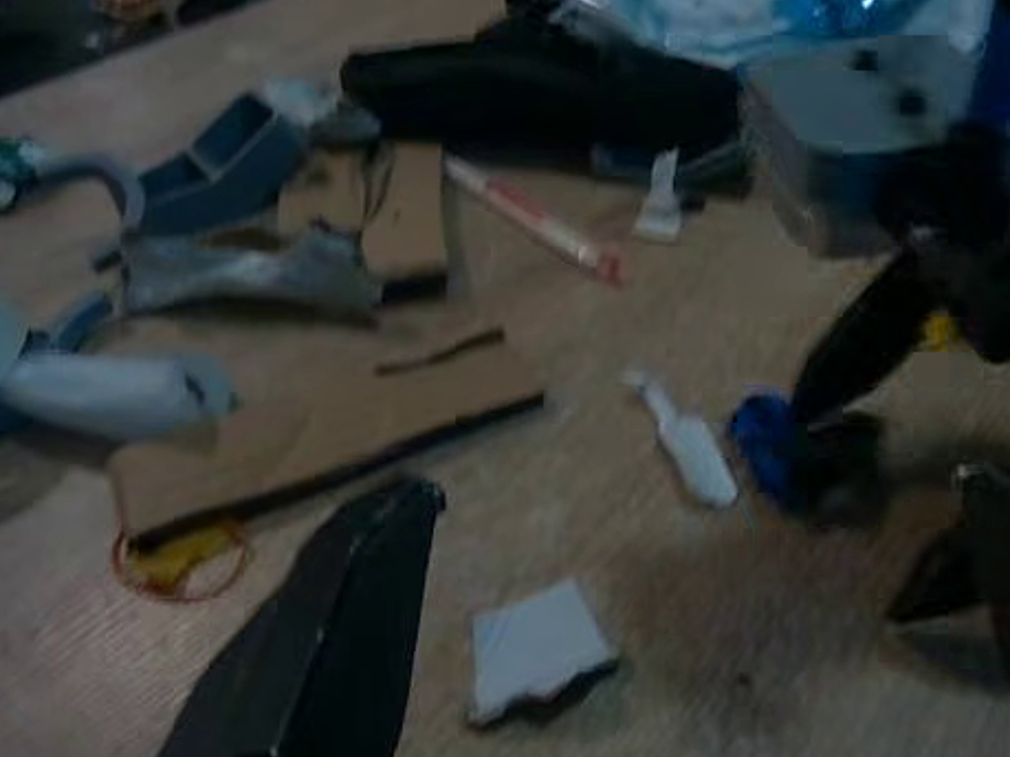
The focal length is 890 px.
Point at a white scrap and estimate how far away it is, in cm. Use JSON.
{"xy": [535, 645], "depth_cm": 24.8}
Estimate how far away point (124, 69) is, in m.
0.60
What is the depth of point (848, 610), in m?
0.26
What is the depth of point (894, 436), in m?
0.30
